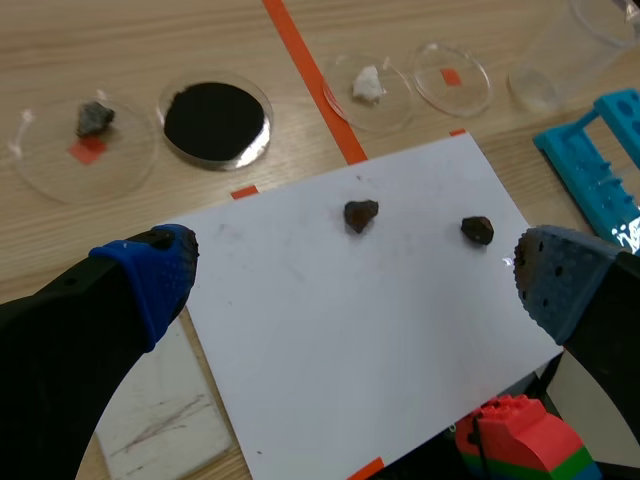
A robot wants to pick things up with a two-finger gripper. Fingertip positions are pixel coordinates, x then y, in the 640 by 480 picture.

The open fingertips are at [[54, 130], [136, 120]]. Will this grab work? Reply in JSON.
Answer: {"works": true}

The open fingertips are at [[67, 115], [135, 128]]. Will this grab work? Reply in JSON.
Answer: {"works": true}

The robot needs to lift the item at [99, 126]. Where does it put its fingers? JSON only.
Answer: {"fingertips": [[69, 119], [125, 138]]}

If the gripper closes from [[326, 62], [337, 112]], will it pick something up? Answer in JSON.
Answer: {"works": false, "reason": "misses"}

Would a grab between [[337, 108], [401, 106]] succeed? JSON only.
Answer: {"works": false, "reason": "slips"}

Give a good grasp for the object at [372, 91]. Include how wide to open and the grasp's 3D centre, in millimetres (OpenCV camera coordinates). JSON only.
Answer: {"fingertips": [[344, 77], [390, 101]], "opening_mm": 48, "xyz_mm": [40, -145, 361]}

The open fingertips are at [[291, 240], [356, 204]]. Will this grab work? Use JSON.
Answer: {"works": false, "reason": "finger_hits_object"}

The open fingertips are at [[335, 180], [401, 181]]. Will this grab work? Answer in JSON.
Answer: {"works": false, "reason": "misses"}

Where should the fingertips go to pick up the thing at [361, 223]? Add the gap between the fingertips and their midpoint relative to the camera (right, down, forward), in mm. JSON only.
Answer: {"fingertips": [[333, 198], [379, 233]], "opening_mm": 45, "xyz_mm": [26, -24, 308]}

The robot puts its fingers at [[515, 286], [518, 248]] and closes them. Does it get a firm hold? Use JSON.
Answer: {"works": false, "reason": "misses"}

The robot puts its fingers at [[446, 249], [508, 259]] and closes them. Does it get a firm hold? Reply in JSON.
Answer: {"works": false, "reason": "misses"}

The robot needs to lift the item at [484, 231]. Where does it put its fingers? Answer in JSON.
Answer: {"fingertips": [[474, 214], [474, 252]]}

